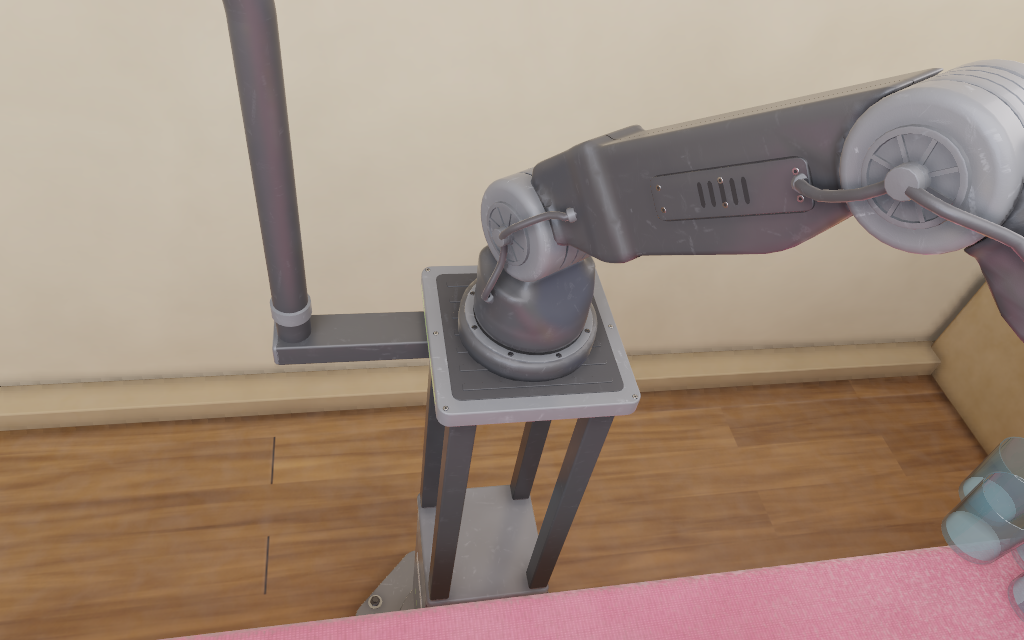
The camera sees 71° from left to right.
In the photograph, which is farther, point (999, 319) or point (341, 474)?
point (999, 319)

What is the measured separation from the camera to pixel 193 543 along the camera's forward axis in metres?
1.436

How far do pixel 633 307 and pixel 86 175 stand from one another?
3.772 ft

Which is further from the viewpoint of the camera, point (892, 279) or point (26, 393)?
point (892, 279)

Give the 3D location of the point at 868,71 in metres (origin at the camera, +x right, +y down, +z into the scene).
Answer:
(0.661, -0.461, 1.332)

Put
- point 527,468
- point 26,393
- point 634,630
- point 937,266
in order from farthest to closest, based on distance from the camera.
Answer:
point 937,266 → point 26,393 → point 527,468 → point 634,630

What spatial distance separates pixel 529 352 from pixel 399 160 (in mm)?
757

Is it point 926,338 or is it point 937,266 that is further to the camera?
point 926,338

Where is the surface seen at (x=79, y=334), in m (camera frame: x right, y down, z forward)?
(-0.894, 0.030, 1.485)

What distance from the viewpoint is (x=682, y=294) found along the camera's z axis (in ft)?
5.622

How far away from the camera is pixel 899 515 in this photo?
1698mm

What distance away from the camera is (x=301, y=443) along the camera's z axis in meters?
1.622

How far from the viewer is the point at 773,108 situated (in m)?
0.382

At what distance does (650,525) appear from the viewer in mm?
1595

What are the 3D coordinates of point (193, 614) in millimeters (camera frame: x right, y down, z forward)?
(-596, 551, 1345)

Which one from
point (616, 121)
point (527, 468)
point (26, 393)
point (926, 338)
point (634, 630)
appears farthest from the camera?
point (926, 338)

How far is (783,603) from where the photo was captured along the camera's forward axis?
0.726 metres

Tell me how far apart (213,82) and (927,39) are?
1.244m

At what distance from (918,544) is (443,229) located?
1.295 m

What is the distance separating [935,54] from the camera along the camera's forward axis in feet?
4.361

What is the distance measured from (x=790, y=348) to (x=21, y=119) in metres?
1.775

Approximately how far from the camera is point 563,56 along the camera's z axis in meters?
1.207

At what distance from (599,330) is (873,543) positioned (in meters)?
1.280
